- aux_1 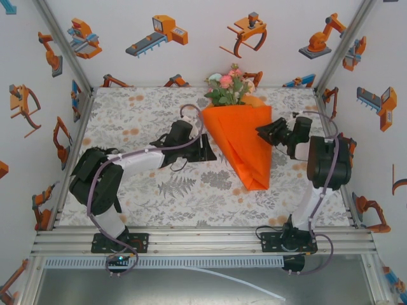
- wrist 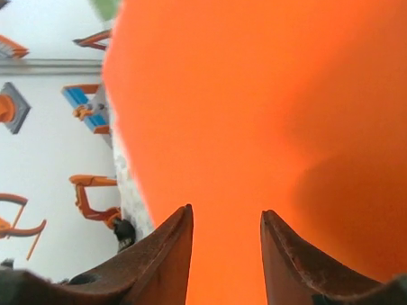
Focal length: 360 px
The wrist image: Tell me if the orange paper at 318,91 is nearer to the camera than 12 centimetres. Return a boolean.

False

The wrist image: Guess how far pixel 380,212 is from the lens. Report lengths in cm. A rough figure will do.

13

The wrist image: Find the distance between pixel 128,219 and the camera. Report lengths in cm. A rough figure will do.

80

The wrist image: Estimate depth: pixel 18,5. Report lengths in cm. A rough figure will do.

64

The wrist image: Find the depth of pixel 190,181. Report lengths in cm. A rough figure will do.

25

